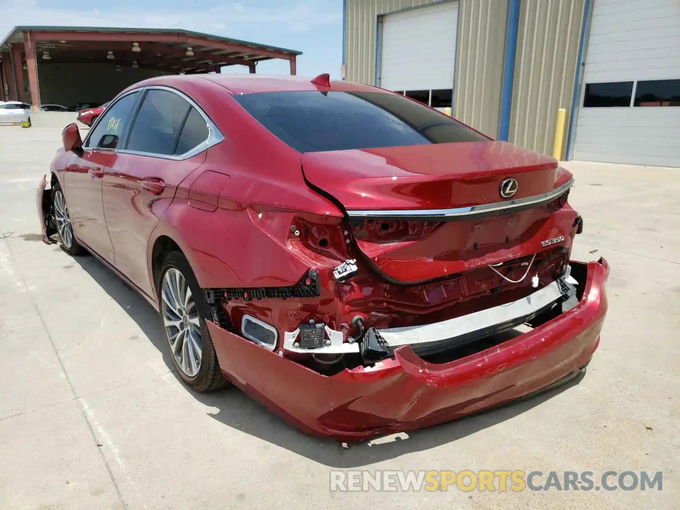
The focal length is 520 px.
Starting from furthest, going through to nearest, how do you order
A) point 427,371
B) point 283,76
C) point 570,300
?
point 283,76
point 570,300
point 427,371

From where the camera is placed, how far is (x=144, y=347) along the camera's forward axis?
332 centimetres

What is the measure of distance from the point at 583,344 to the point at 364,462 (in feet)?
3.85

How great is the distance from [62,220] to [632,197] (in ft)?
25.4

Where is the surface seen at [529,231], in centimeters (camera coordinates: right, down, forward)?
(88, -11, 243)

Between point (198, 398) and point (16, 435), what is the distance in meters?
0.83

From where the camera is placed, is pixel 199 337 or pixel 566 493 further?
pixel 199 337

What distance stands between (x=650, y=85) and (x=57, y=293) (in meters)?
12.1

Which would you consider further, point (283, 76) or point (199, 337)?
point (283, 76)

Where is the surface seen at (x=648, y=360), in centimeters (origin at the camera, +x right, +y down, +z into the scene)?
(184, 63, 311)

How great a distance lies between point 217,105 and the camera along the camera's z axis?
269 centimetres

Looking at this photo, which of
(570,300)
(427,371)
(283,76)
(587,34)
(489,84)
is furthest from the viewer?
(489,84)

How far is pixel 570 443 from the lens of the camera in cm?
236

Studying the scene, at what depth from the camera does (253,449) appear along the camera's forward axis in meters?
2.33

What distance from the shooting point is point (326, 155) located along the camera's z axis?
2.23 m

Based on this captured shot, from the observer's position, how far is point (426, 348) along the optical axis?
2.14 meters

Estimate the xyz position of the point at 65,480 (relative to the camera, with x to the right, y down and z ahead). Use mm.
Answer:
(-1130, 927, 2152)

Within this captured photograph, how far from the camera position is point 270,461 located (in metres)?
2.25

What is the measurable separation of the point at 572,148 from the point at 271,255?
12488 millimetres

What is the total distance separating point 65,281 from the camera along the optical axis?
452 centimetres

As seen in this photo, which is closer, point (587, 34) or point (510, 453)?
point (510, 453)

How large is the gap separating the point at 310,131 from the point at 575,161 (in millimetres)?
11954

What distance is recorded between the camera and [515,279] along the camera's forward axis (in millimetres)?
2461
